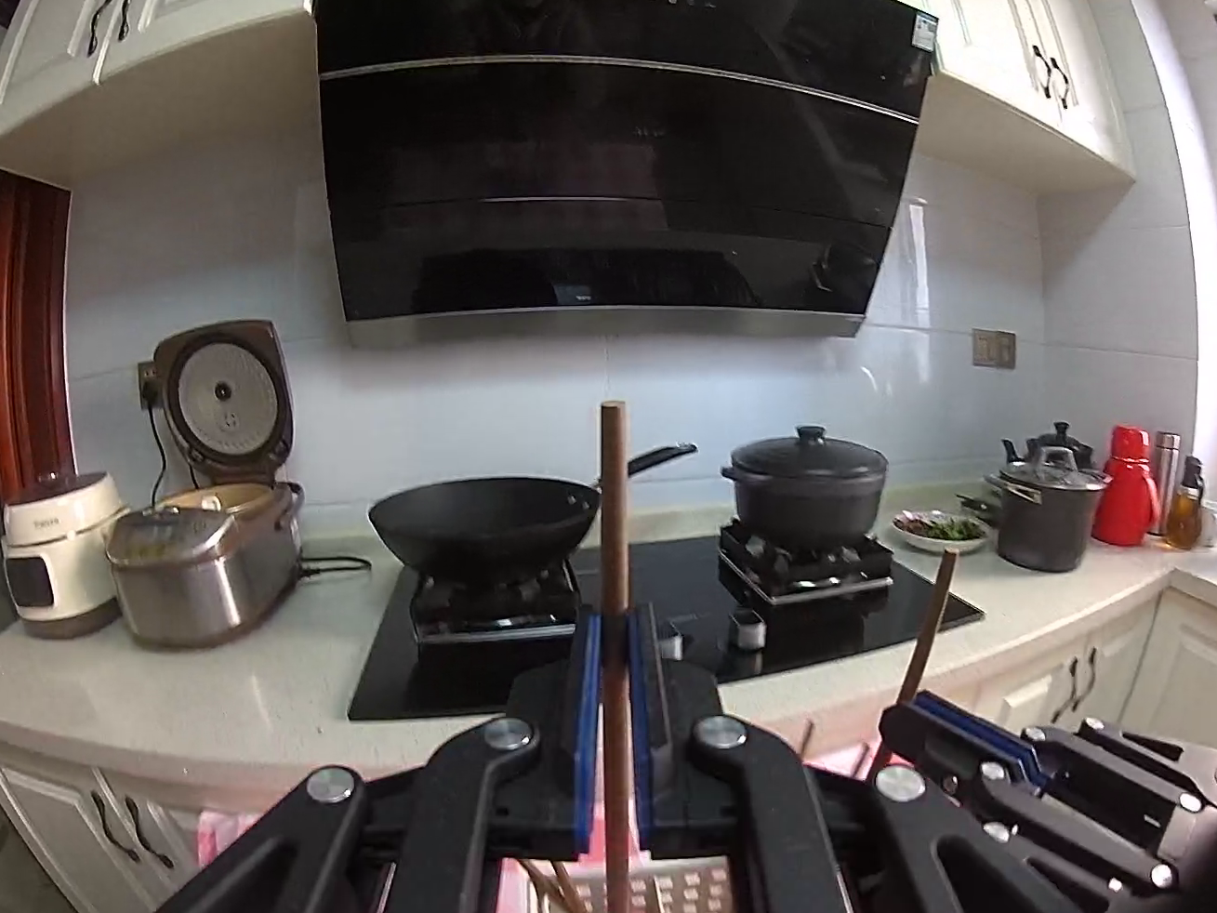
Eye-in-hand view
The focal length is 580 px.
Question: Would a hand coming straight in from the left edge of the frame pass the brown wooden chopstick @ (x=615, y=522)'s horizontal position before reaching the rice cooker @ (x=200, y=559)'s?
Answer: no

Question: Suppose the rice cooker @ (x=200, y=559) gets towed away from the brown wooden chopstick @ (x=615, y=522). Which side of the rice cooker @ (x=200, y=559) is at the back, left or right?
Answer: right

Question: If a depth cutoff kept only the closer of the brown wooden chopstick @ (x=615, y=522) and the rice cooker @ (x=200, y=559), would the brown wooden chopstick @ (x=615, y=522) be kept?
Answer: yes

Question: Suppose the left side of the image were blacked out. Would the black pot @ (x=809, y=489) be hidden?
Answer: no

